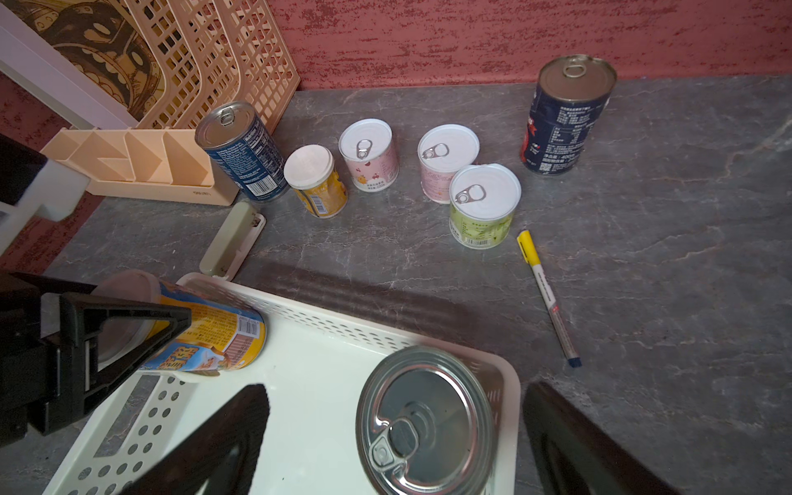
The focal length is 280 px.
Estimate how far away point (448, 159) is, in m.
0.34
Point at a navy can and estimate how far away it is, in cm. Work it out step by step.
Position in the image: (576, 83)
Edge pixels: (533, 100), (592, 126)
Size in pixels = √((592 − 533)² + (126 − 100)²) = 64 px
Real size ≈ 6.9 cm
Depth = focal length × real size / size in pixels = 280 × 6.9 / 64 = 30.2 cm
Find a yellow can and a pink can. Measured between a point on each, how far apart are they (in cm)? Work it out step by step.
Yellow can: pixel (309, 169), depth ≈ 35.3 cm
Pink can: pixel (367, 148), depth ≈ 37.6 cm
Difference across the image ≈ 7.8 cm
Depth difference = 37.6 − 35.3 = 2.3 cm
Distance = √(difference across the image² + depth difference²) = √(7.8² + 2.3²) = 8.1 cm
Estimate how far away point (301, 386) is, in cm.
30.2
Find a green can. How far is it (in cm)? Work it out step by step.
Position in the image: (485, 189)
Edge pixels: (450, 206), (516, 207)
Size in pixels = √((516 − 450)² + (207 − 206)²) = 66 px
Real size ≈ 6.8 cm
Depth = focal length × real size / size in pixels = 280 × 6.8 / 66 = 28.8 cm
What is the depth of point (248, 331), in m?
0.29
